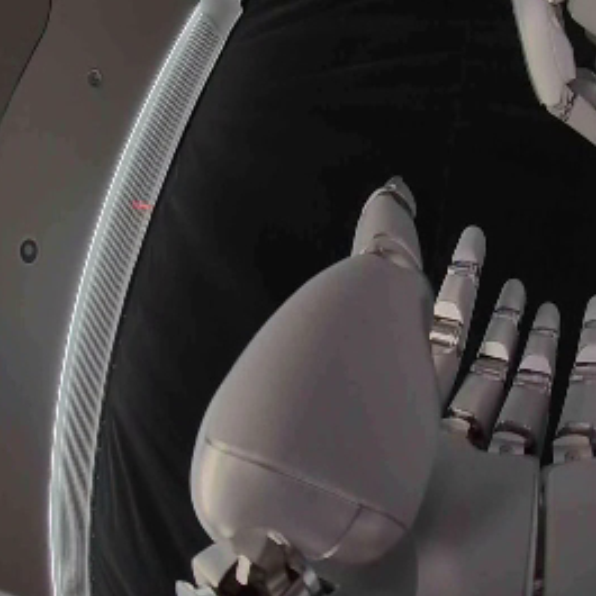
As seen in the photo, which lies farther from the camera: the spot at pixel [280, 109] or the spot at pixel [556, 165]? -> The spot at pixel [280, 109]
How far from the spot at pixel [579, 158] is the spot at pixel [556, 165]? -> About 4.1 centimeters
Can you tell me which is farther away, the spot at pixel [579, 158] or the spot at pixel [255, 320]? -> The spot at pixel [255, 320]
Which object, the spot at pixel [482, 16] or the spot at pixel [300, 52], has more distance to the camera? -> The spot at pixel [300, 52]
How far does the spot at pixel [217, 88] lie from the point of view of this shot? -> About 111.6 centimeters
